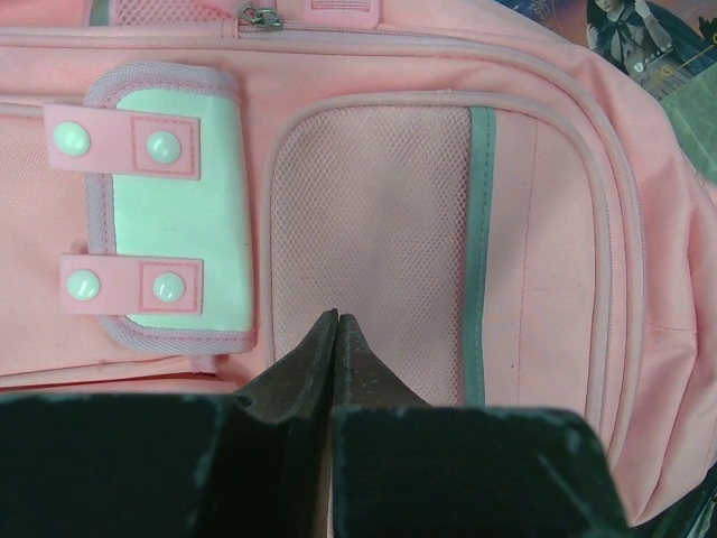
[INFO] straight-line distance the surface at 90,302 to the surface at 486,331: 17.0 cm
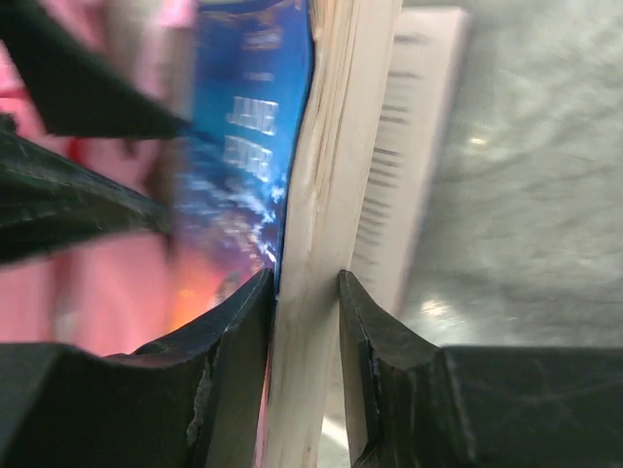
[INFO] straight-line distance the surface at 274,21 to the surface at 34,175: 10.6 cm
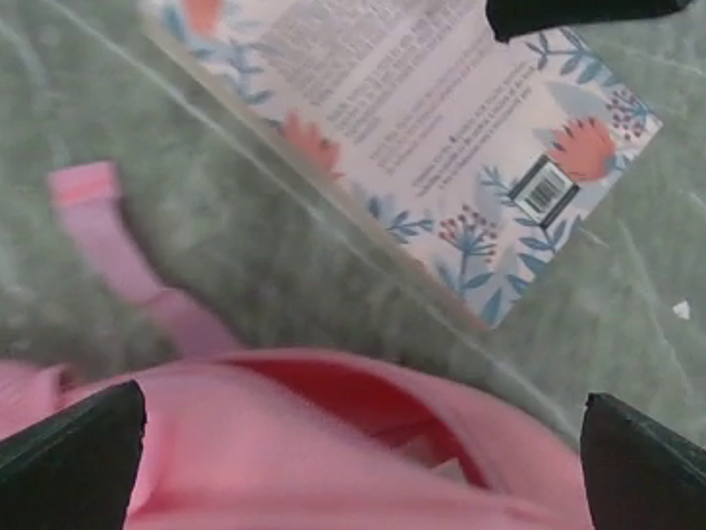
[INFO] straight-line distance the surface at 188,60 to the surface at 283,200: 7.3 cm
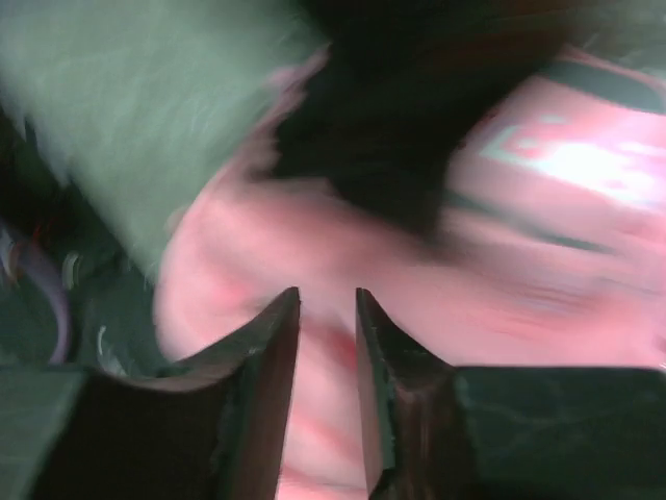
[INFO] straight-line distance the surface at 455,400 to the surface at 390,366: 4.8 cm
